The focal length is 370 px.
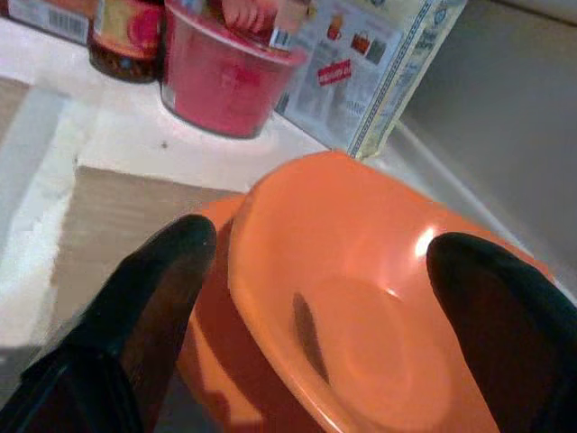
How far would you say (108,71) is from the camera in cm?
33.0

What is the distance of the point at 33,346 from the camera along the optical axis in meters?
0.138

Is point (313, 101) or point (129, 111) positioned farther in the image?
point (313, 101)

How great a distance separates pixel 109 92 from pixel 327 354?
289mm

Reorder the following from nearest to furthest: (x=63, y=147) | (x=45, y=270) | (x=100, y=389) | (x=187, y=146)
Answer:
(x=100, y=389) → (x=45, y=270) → (x=63, y=147) → (x=187, y=146)

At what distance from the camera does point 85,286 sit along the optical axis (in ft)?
0.538

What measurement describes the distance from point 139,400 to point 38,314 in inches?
4.53

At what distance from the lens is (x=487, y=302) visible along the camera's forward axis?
0.078 meters

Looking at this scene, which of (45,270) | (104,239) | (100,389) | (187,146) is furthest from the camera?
(187,146)

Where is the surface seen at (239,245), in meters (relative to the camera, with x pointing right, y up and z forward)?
(-0.019, -0.010, 0.129)

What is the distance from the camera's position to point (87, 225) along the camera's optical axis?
0.192 metres

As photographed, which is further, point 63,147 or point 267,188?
point 63,147

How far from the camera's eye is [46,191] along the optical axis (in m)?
0.199

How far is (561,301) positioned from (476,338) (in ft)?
0.071

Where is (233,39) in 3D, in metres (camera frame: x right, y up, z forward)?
(-0.046, 0.139, 0.282)

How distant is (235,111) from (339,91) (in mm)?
125

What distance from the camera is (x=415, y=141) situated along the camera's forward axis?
0.475m

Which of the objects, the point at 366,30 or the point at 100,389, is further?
the point at 366,30

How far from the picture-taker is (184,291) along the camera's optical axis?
0.082m

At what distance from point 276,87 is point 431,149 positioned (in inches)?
9.27

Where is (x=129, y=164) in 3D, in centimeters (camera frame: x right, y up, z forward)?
(-11.2, 3.6, 24.8)

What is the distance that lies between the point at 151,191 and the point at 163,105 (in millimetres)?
140

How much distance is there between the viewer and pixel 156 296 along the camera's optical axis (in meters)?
0.067
